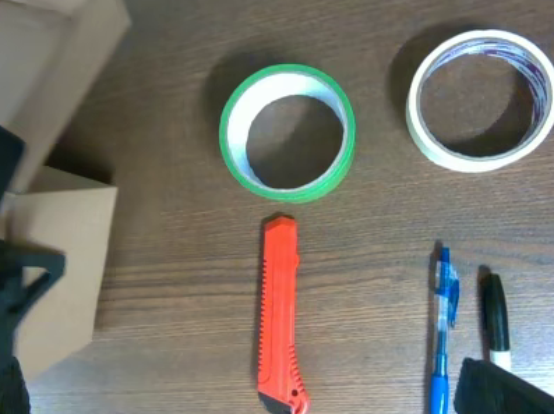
Along the gripper's pointing direction, how far is the fingertip plane from the green tape roll at (282,81)? Report lengths in cm. A rough figure will do. Write numbers in words.
twenty-five centimetres
Along the gripper's pointing direction, how far is the fingertip plane from the white tape roll at (493,42)? Report lengths in cm. A rough figure will do. Write numbers in words.
twenty-five centimetres
Along the gripper's pointing direction, how far is the fingertip plane from the orange cutter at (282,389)? Report lengths in cm. A rough figure will do. Write numbers in words.
eighteen centimetres
